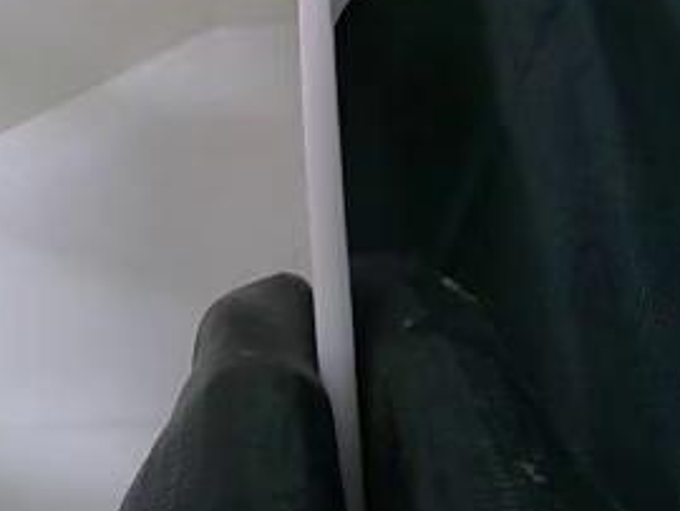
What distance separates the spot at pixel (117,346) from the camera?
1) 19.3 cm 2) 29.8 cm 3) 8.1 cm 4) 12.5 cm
4) 12.5 cm
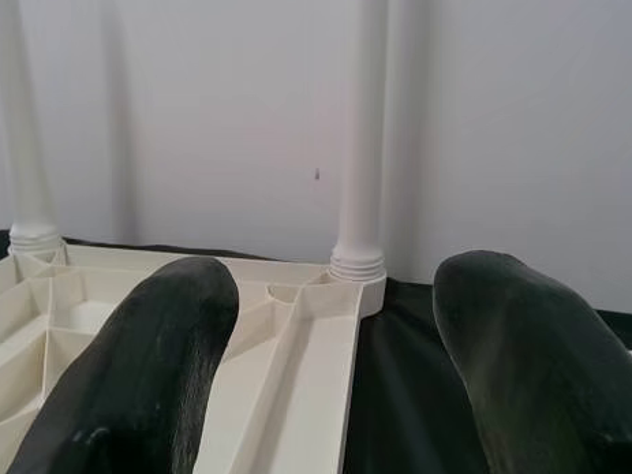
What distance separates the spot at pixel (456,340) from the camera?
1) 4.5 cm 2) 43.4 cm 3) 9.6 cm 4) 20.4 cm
3) 9.6 cm
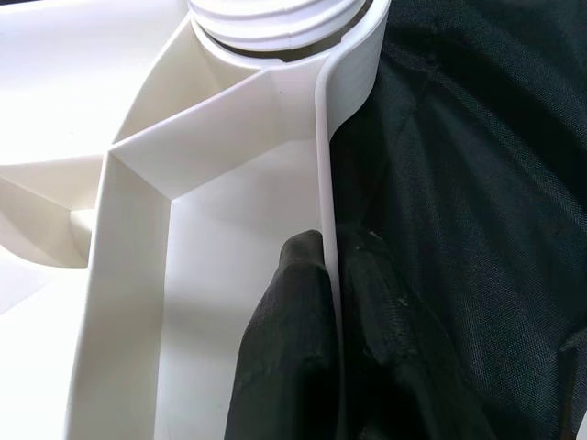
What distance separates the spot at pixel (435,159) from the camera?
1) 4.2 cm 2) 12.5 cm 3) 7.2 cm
2) 12.5 cm
